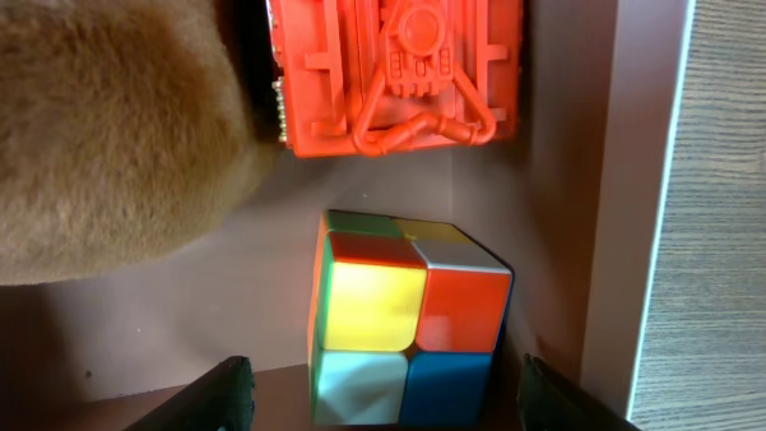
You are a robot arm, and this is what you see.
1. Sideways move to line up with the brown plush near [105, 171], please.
With respect to the gripper tips, the lateral displacement of the brown plush near [105, 171] is 48 mm to the left.
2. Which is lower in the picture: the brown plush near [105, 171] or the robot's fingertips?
The robot's fingertips are lower in the picture.
